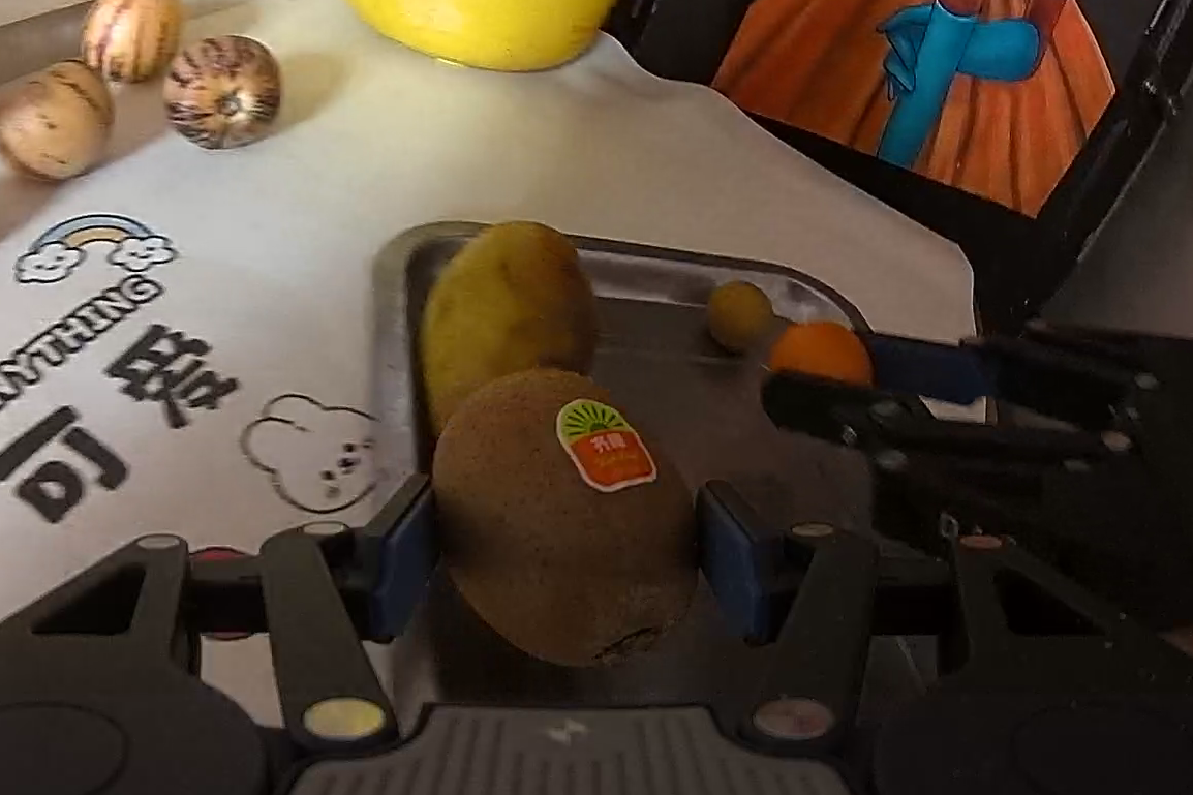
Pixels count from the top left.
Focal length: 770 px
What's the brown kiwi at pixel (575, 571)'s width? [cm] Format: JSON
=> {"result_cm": 5.7}
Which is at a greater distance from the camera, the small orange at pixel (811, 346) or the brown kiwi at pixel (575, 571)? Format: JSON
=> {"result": "small orange"}
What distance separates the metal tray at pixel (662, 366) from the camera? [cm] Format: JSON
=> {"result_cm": 27.8}
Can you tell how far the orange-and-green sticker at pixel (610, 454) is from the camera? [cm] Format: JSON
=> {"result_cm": 13.4}
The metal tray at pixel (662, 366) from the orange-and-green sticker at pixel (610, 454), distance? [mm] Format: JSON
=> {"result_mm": 146}
